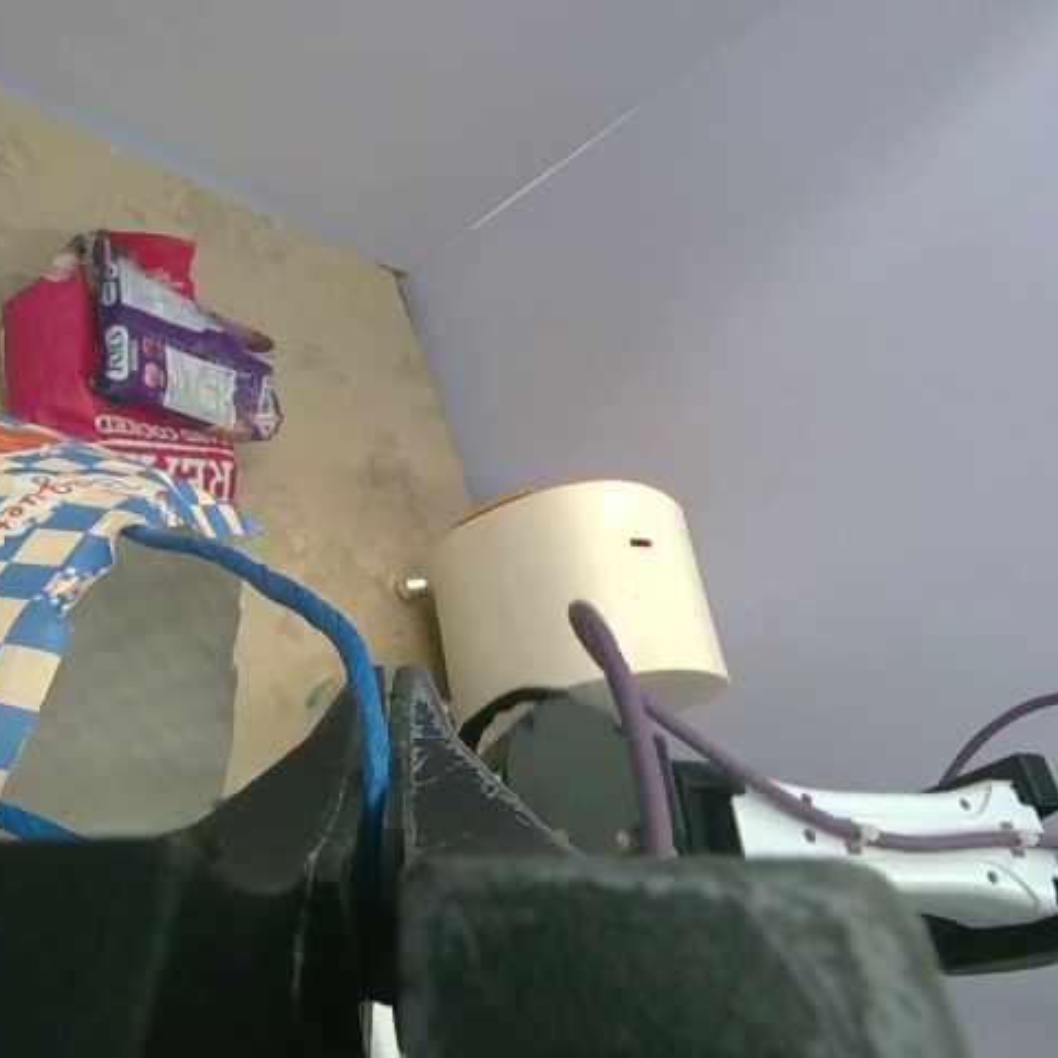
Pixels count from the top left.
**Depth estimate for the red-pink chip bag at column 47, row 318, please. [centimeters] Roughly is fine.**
56 centimeters from the camera.

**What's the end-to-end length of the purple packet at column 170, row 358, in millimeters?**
It measures roughly 151 millimeters.

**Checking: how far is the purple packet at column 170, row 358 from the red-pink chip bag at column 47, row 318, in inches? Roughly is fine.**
approx 3 inches

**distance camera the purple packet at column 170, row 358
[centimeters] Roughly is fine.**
Around 61 centimeters.

